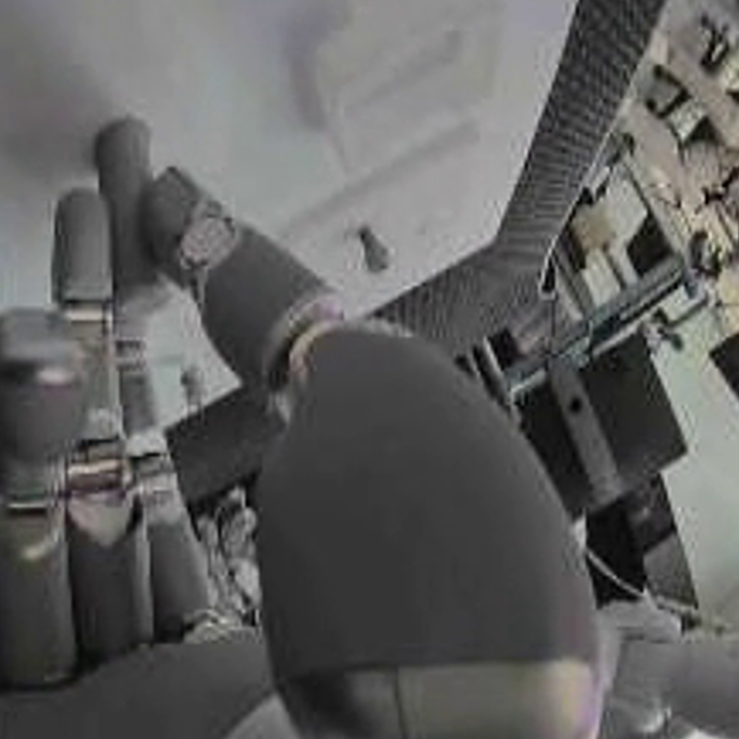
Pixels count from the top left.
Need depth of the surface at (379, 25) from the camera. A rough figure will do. roughly 5 in
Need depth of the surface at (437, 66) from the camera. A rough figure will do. roughly 7 in
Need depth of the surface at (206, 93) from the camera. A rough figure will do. roughly 5 in
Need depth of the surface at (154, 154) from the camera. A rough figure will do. roughly 5 in
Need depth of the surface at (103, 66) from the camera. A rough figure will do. roughly 4 in
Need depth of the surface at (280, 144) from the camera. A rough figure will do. roughly 7 in
